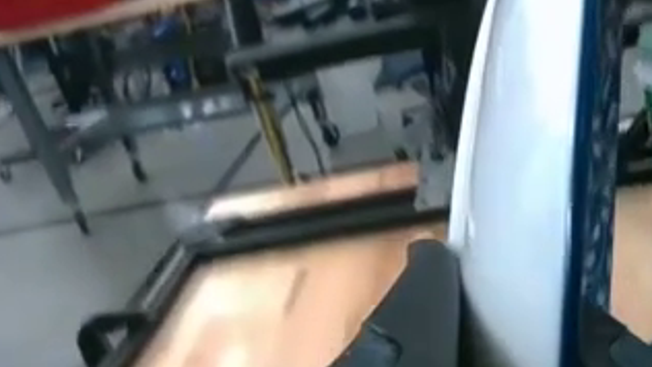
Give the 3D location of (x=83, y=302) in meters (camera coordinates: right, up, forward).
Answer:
(-0.913, -0.450, 2.718)

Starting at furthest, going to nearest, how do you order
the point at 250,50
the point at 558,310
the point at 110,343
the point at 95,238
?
1. the point at 95,238
2. the point at 250,50
3. the point at 110,343
4. the point at 558,310

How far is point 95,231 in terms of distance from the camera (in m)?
3.305

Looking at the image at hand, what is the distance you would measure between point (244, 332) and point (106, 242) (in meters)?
2.650

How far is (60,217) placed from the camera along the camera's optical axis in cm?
358.8

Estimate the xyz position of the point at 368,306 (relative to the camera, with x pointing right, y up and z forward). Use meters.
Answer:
(0.043, -0.118, 0.652)

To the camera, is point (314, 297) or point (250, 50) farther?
point (250, 50)

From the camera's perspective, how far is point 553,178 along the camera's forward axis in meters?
0.072

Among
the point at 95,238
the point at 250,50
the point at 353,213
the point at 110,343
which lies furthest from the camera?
the point at 95,238

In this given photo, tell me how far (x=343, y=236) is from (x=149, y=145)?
3.666m

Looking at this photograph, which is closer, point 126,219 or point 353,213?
point 353,213

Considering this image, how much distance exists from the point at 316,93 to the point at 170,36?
80.9 cm

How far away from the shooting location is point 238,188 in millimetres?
3301

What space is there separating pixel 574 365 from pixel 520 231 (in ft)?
0.058

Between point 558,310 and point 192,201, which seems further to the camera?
point 192,201

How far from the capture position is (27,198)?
395.9 cm

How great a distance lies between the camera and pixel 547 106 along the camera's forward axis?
7.4 cm

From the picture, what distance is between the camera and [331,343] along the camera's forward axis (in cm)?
62.0

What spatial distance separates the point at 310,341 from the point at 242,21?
76.3cm

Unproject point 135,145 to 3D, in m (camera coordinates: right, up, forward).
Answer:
(-1.074, 0.224, 3.999)

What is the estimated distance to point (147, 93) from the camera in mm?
3853

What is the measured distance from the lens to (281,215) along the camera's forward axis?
86.4cm

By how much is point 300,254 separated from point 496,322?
2.337 ft
